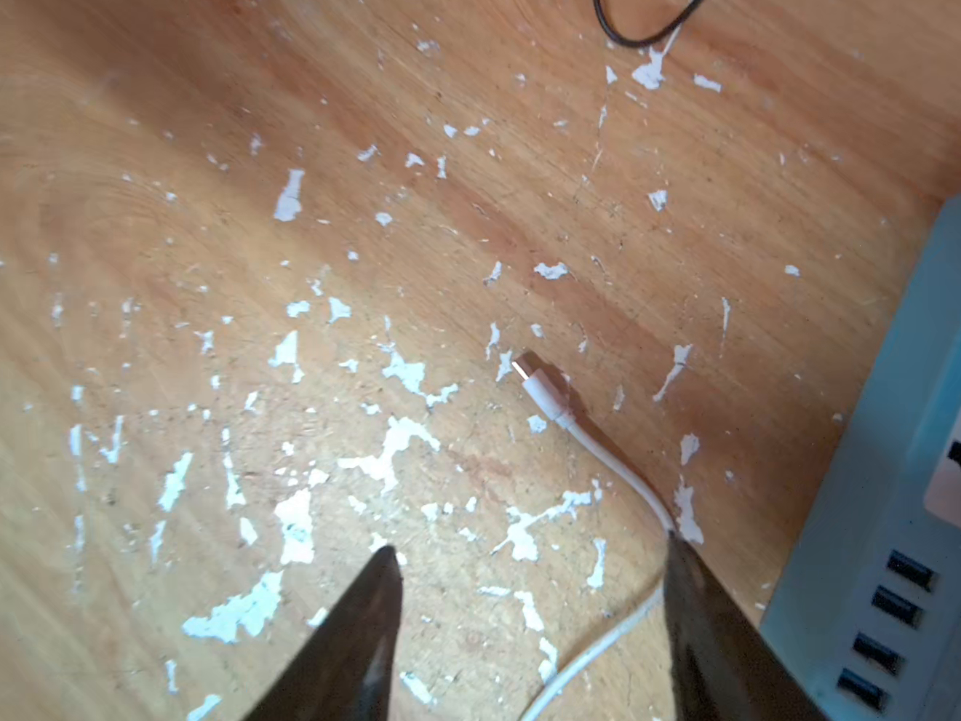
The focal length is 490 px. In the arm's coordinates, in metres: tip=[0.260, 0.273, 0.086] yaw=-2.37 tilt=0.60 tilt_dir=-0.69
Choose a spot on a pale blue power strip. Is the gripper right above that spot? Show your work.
Pale blue power strip: pixel (916, 641)
Going straight down, the gripper lands at: (554, 481)
Offset right in the picture ≈ 0.096 m
Offset up in the picture ≈ -0.028 m
Picture right, in the arm's axes = (cos(yaw), sin(yaw)) = (cos(-2.37), sin(-2.37)) = (-0.717, -0.697)
Picture up, in the arm's axes = (-sin(yaw), cos(yaw)) = (0.697, -0.717)
Move = offset right * picture right + offset up * picture up = 0.096 * (-0.717, -0.697) + (-0.028) * (0.697, -0.717) = (-0.088, -0.047) m
New position = tip + move = (0.260, 0.273) + (-0.088, -0.047) = (0.172, 0.226) m
Distance to move = sqrt((-0.088)^2 + (-0.047)^2) = 0.100 m
Lined up (within 0.02 m)? 0.100 >= 0.02, so no
